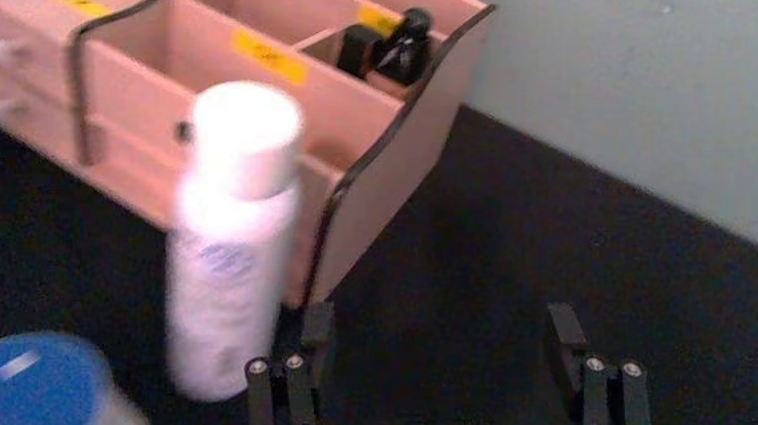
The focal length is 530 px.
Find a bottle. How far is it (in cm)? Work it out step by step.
Position in the image: (229, 246)
Edge pixels: (173, 231), (290, 253)
Size in the image = √((290 − 173)² + (253 − 231)²) = 119 px
Real size ≈ 4.2 cm
Depth = focal length × real size ÷ size in the image = 530 × 4.2 ÷ 119 = 18.7 cm
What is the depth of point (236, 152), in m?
0.160
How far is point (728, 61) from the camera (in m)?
0.420
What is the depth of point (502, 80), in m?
0.504
